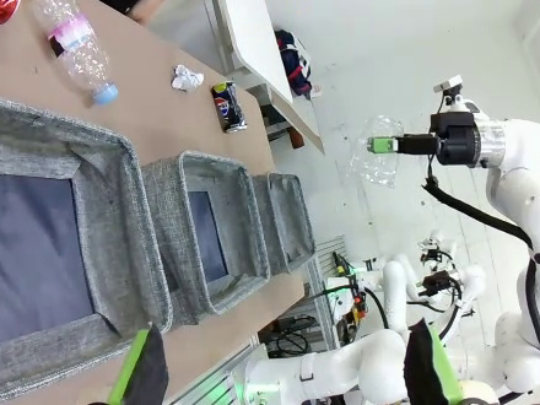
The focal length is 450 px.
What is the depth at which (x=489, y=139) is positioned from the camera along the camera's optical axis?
2.191 ft

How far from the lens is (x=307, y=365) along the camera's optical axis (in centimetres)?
101.3

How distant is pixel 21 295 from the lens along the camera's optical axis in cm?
36.3

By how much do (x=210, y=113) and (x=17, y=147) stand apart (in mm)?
568

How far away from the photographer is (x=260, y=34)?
5.374 ft

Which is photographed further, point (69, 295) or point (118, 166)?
point (118, 166)

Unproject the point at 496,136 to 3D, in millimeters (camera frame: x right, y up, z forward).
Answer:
(374, 111, 667)

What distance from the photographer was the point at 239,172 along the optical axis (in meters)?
0.810

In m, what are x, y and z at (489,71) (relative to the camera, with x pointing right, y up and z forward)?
(1.852, 1.117, 3.354)

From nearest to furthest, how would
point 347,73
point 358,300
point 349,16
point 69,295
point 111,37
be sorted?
1. point 69,295
2. point 111,37
3. point 358,300
4. point 349,16
5. point 347,73

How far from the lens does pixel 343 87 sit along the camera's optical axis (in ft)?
12.333

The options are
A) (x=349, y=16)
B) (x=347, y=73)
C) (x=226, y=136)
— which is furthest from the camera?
(x=347, y=73)

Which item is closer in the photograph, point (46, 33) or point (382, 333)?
point (46, 33)

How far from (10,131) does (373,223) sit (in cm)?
351.9

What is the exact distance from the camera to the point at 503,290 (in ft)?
11.003

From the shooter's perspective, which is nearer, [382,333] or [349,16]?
[382,333]

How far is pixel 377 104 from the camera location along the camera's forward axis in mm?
3674

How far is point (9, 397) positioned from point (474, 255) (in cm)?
372.0

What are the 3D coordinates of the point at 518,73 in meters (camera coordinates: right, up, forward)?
(2.107, 1.113, 3.269)

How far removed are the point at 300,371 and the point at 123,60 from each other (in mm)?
777

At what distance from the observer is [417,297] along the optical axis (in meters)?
2.165

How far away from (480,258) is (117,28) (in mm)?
3493

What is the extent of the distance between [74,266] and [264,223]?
1.616ft
